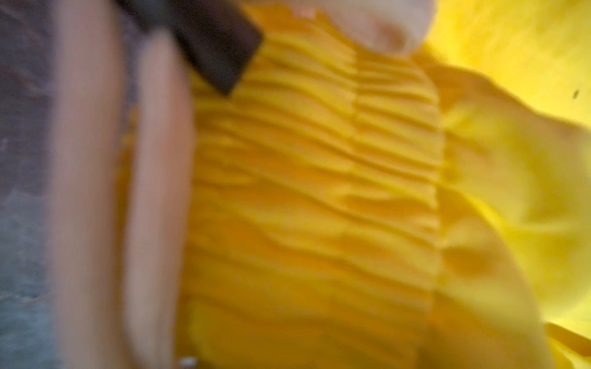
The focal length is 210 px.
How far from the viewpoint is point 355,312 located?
74mm

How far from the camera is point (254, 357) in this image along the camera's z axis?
0.067 m

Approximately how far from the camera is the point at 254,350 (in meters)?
0.067

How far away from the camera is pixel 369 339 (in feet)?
0.236

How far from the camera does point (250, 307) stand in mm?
69

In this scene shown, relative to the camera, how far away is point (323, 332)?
7.2 cm
